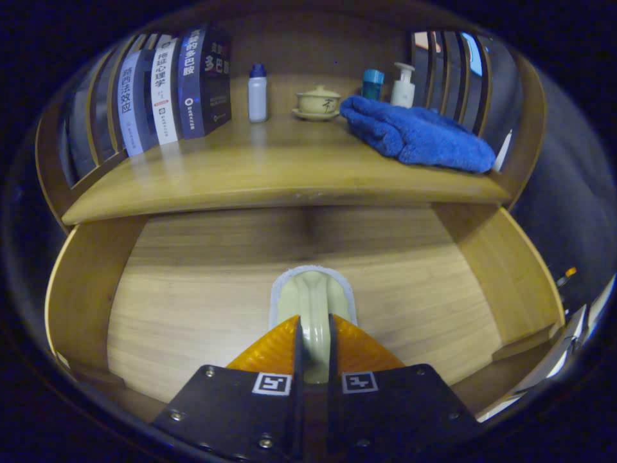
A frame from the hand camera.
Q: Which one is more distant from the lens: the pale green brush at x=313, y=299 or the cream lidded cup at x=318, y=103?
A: cream lidded cup
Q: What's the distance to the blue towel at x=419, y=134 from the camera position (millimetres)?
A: 156
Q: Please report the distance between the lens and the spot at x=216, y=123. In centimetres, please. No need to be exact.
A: 29
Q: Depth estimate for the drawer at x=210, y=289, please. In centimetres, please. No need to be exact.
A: 20
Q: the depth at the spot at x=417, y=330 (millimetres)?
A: 176
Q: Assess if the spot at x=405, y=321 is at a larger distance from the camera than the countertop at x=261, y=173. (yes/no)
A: yes
